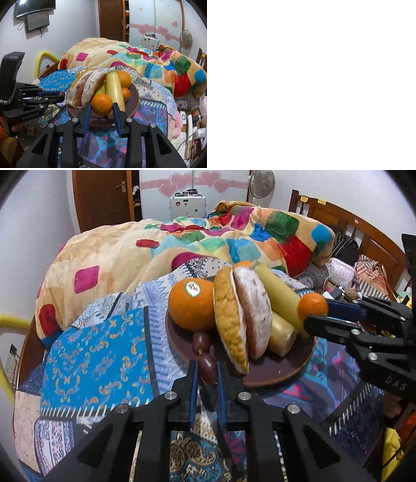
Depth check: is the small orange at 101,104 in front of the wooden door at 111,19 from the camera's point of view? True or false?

true

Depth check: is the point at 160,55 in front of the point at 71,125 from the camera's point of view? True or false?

false

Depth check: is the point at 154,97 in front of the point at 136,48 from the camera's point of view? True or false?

true

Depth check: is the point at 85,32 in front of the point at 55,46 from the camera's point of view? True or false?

false

